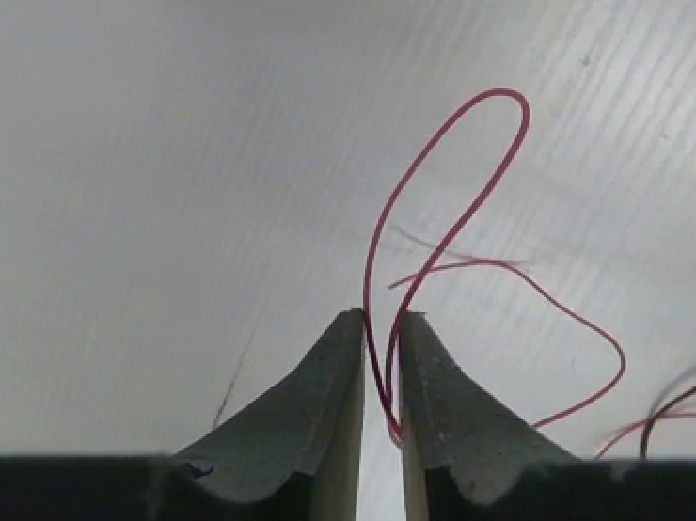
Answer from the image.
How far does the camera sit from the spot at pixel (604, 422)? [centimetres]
26cm
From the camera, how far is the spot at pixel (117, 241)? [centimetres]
25cm
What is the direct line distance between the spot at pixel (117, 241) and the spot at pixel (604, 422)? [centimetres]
18cm
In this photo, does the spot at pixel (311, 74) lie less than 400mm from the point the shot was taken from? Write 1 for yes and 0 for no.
1
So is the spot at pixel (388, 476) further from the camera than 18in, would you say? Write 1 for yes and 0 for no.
0
